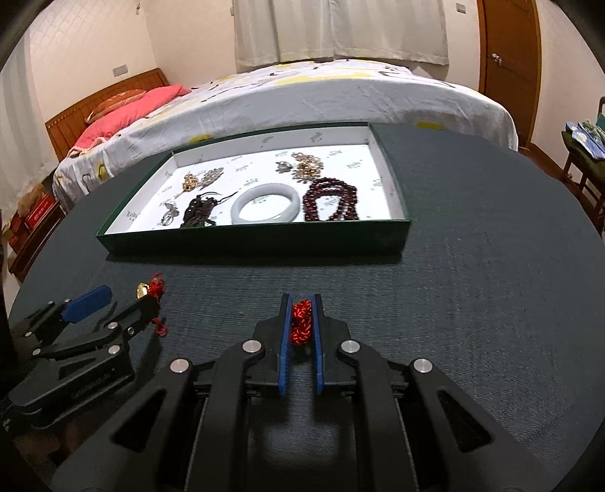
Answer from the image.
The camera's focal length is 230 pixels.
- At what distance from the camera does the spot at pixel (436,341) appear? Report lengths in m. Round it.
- About 0.12 meters.
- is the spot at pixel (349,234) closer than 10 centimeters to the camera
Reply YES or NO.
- NO
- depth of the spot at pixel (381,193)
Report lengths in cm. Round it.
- It's roughly 22 centimeters from the lens.
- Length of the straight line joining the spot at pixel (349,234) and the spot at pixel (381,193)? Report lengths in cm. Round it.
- Somewhere around 9 centimeters.
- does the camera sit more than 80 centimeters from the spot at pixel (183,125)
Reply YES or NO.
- NO
